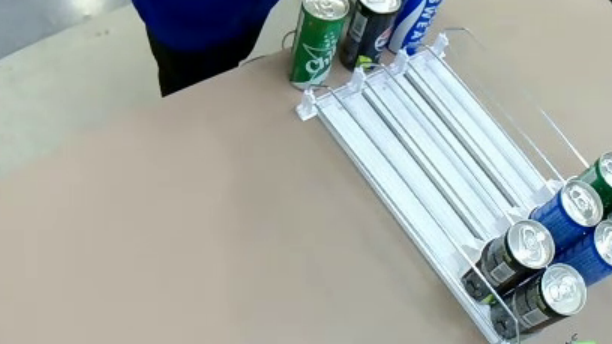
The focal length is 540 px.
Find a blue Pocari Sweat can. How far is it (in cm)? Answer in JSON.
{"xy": [605, 250], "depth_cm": 51.0}
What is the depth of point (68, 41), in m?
1.603
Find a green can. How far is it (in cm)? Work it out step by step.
Position in the image: (324, 6)
Endpoints: (297, 32), (337, 45)
Span in the image = √((337 − 297)² + (45 − 32)²) = 42 px
Physical span ≈ 4.8 cm
Distance from the camera = focal length × physical span ÷ span in the image = 540 × 4.8 ÷ 42 = 61.7 cm
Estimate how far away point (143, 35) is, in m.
1.692
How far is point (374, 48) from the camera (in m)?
0.668
